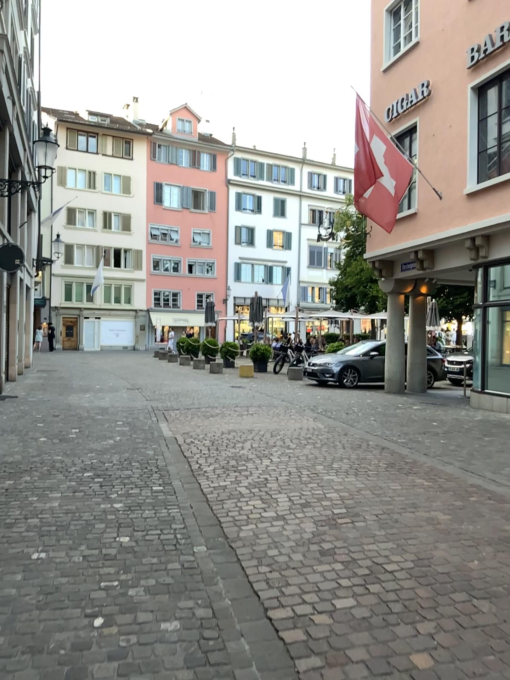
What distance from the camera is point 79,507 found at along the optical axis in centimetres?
442

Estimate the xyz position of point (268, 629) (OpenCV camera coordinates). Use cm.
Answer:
(7, 141, 270)

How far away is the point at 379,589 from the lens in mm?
3094

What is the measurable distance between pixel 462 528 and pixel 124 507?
2.56 m

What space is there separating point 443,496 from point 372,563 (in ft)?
5.38

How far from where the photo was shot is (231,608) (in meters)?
2.92

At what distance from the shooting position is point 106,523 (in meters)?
4.16

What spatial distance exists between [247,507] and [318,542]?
0.89 m

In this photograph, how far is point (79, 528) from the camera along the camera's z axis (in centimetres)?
402

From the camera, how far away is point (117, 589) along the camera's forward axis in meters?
3.11

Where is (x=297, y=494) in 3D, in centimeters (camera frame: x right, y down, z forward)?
(37, 139, 488)

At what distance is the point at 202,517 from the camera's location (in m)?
4.35

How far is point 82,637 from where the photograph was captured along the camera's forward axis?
2.60m

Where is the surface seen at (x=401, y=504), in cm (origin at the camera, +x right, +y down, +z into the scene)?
(120, 140, 462)

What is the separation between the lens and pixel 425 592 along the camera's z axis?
3057mm
